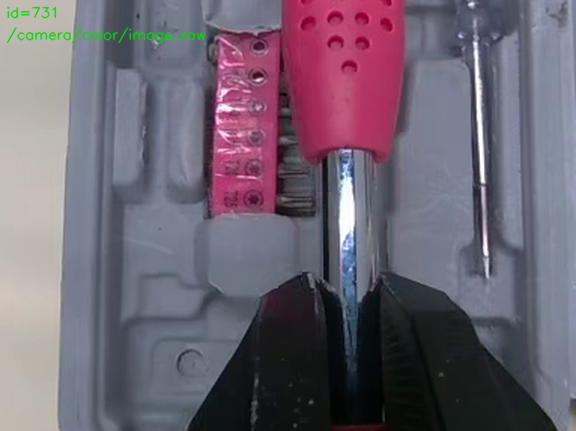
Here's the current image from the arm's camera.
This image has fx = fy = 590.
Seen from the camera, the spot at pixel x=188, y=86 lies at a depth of 14.8cm.
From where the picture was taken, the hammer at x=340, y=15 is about 10.5cm away.
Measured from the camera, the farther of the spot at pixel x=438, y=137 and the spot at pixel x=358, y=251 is the spot at pixel x=438, y=137.
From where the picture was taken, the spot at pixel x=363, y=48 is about 10.4cm away.
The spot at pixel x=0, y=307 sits 15.8cm from the camera.
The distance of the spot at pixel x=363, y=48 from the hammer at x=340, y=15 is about 0.7cm.
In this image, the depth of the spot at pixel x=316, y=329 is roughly 7.5cm.
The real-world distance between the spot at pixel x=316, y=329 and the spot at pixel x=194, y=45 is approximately 10.4cm.
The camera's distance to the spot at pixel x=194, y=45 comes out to 15.6cm.
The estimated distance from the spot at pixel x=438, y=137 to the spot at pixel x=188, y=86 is 6.3cm.
